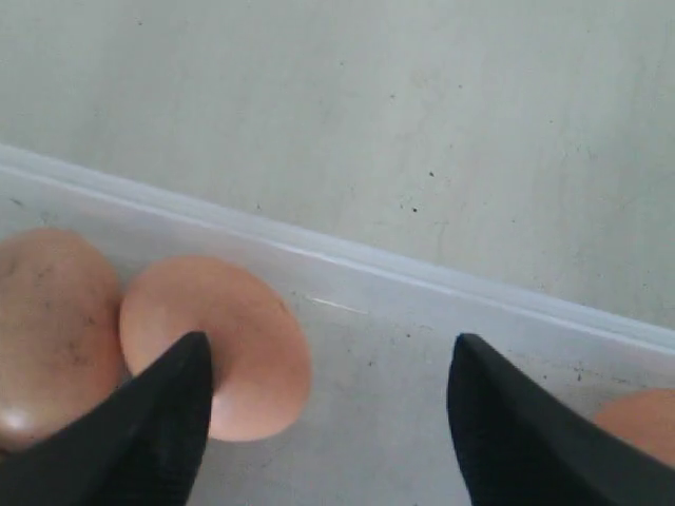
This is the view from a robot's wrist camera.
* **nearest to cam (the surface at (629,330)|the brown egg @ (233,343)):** The brown egg @ (233,343).
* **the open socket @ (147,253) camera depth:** Not visible.
